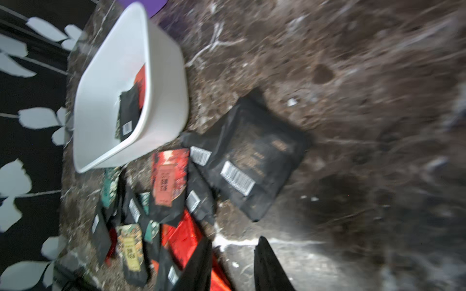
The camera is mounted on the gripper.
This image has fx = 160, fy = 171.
offset fingertips→the large black sachet @ (254,156), gripper frame, all three axes
Roughly is fine. Spell it out.
right: one inch, up: one inch and forward: three inches

distance left right from fingers to the crumpled orange-red sachet @ (186,242)? Roughly is fine. Spell it out.
left: two inches

How far must the end effector move forward until its tips are level with the crumpled orange-red sachet @ (186,242)? Roughly is fine. Spell it out.
two inches

